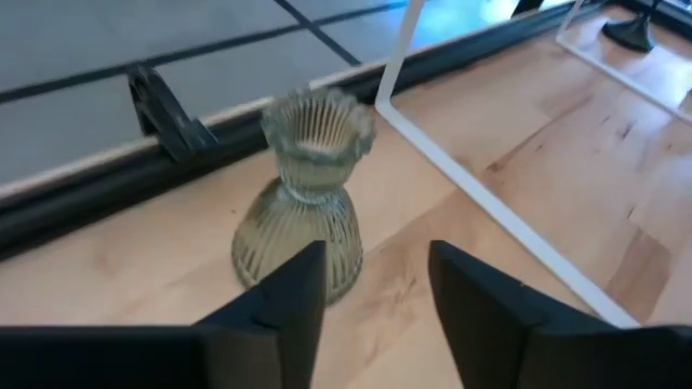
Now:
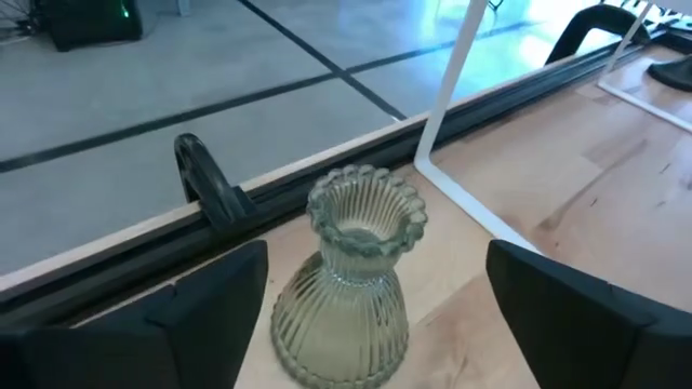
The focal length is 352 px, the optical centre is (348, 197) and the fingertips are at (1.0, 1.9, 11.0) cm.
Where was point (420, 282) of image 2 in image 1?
[375, 215]
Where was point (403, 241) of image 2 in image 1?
[353, 152]
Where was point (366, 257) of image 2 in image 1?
[317, 166]
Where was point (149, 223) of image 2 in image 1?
[104, 154]
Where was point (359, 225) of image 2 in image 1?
[313, 142]
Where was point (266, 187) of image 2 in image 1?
[226, 122]
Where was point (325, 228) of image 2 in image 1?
[279, 139]
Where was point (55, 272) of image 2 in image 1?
[3, 202]
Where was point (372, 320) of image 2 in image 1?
[326, 239]
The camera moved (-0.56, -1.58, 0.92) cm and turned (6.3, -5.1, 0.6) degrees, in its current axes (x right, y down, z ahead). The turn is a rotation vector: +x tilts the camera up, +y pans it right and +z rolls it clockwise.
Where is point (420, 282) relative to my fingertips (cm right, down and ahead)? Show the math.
Match in image 1: (375, 215)
Lens distortion: small
With the camera's turn undone = (375, 215) rotated by (-6.3, 5.1, -0.6) degrees = (408, 254)
Parallax in y = 254 − 282 = -28 px
Pixels from centre = 254 − 197 = 57 px
Depth = (focal length × move down − pixels from centre × move ahead) / parallax = (352 × (-1.58) − 57 × 0.92) / (-28) = (-556.16 − 52.44) / (-28) = -608.6 / (-28) = 21.7 cm
Right of the camera = (x − centre x) × depth / focal length = (420 − 348) × 21.7 / 352 = 4.4 cm
Down from the camera = (y − centre y) × depth / focal length = (282 − 197) × 21.7 / 352 = 5.2 cm
From the fingertips = (right, down, depth) − fingertips = (4.4, 5.2, 21.7) − (1.0, 1.9, 11.0) = (3.4, 3.3, 10.7) cm
Would the fingertips close on that exact spot? no
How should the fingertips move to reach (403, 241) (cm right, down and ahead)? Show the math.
Match in image 1: (353, 152)
Lens distortion: small
With the camera's turn undone = (353, 152) rotated by (-6.3, 5.1, -0.6) degrees = (384, 191)
Parallax in y = 191 − 241 = -50 px
Pixels from centre = 191 − 197 = -6 px
Depth = (focal length × move down − pixels from centre × move ahead) / parallax = (352 × (-1.58) − (-6) × 0.92) / (-50) = (-556.16 − (-5.52)) / (-50) = -550.64 / (-50) = 11.0 cm
Right of the camera = (x − centre x) × depth / focal length = (403 − 348) × 11.0 / 352 = 1.7 cm
Down from the camera = (y − centre y) × depth / focal length = (241 − 197) × 11.0 / 352 = 1.4 cm
From the fingertips = (right, down, depth) − fingertips = (1.7, 1.4, 11.0) − (1.0, 1.9, 11.0) = (0.7, -0.5, 0.0) cm
Would the fingertips close on that exact spot? yes
